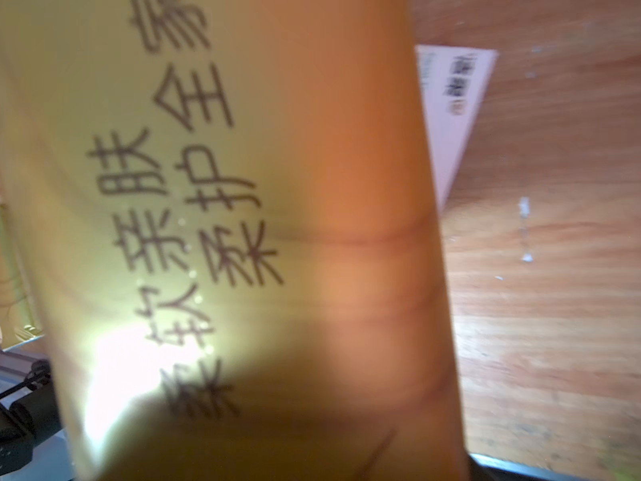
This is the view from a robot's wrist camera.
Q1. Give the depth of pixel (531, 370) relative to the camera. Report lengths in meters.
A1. 0.213 meters

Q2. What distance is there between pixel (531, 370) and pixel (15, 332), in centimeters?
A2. 51.6 centimeters

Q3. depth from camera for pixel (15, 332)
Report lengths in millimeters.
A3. 283 millimeters

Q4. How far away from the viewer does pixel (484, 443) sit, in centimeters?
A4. 22.8 centimeters

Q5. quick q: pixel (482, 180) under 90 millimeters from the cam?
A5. no

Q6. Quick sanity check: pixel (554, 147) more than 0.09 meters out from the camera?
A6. yes

